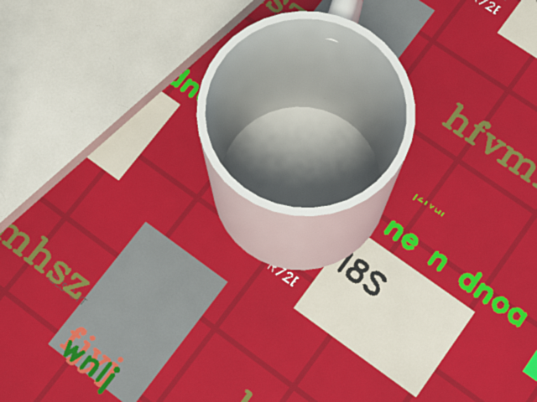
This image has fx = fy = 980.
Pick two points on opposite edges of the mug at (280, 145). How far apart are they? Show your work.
Physical span ≈ 7.7 cm
Edges: (207, 165), (414, 111)
Span in the image = √((414 - 207)² + (165 - 111)²) = 214 px
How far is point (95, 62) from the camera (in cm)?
45.2
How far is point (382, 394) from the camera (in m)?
0.421
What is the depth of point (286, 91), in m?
0.432
